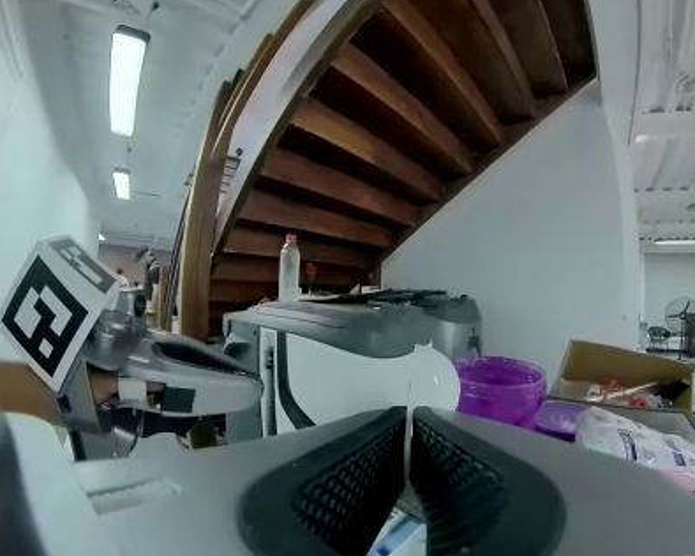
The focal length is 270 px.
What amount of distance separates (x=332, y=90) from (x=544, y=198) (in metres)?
1.283

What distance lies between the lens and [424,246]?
1.846 m

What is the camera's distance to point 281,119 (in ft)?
3.121

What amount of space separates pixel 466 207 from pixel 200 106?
210.4 cm

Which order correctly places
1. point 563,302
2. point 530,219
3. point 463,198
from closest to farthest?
point 563,302, point 530,219, point 463,198

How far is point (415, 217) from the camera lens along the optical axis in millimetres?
1851

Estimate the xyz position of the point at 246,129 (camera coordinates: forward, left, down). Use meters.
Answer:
(1.497, 0.635, -0.868)

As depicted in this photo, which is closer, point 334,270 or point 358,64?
point 358,64

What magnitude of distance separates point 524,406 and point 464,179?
1.646 m

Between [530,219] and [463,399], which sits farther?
[530,219]

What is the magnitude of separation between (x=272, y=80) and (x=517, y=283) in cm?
173.7

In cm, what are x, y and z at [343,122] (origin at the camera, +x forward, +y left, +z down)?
(113.6, 4.4, -70.3)

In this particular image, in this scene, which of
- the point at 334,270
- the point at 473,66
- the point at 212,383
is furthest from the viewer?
the point at 334,270

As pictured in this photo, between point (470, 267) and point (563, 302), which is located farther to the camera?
point (470, 267)

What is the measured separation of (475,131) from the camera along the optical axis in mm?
1295

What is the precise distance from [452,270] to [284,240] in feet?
3.643

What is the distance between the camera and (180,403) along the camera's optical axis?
0.560ft

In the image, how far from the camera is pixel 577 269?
1125mm

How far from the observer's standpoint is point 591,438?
235mm

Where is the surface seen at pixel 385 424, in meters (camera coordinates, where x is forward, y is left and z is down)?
(0.094, -0.012, 0.056)

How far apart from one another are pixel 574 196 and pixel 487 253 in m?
0.632

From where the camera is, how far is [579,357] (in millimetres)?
769

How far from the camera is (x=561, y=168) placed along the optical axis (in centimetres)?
117.0
